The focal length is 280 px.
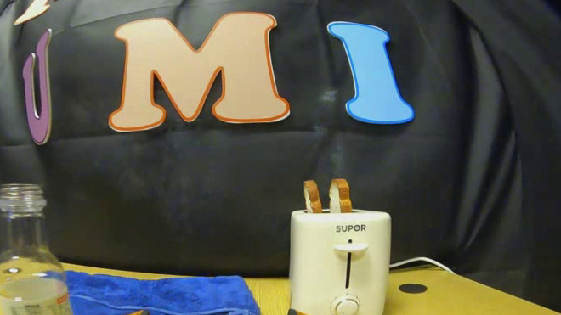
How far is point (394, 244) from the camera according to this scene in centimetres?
55.1

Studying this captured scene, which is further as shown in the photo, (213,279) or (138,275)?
(138,275)

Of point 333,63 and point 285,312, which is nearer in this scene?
point 285,312

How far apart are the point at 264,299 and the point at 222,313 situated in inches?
5.57

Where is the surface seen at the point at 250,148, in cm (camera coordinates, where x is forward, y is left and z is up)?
(54.8, 6.0, 2.2)

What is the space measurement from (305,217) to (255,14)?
563mm

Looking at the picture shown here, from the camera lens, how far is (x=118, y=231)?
51.1 cm

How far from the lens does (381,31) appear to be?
633 millimetres

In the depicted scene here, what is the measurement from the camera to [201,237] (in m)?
0.531

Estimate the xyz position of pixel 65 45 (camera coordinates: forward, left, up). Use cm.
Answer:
(52.3, 55.2, 39.5)

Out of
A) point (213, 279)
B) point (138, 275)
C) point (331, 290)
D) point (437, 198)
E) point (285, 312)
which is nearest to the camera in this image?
point (331, 290)

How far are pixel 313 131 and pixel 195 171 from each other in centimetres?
26.0

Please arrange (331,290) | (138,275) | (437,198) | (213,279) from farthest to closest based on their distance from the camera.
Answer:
(437,198), (138,275), (213,279), (331,290)

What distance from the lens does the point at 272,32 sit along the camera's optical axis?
59.1cm

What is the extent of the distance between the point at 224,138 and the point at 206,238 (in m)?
0.241

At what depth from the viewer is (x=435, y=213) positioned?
0.558 m

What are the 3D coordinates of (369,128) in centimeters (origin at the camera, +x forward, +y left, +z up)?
(57.8, -19.7, 7.6)

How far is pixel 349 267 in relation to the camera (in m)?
0.300

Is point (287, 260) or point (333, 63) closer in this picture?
point (287, 260)

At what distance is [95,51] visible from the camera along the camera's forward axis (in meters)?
0.525

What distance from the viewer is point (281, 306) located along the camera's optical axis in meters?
0.387

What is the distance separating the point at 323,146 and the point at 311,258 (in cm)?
30.8

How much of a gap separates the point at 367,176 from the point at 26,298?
589 mm
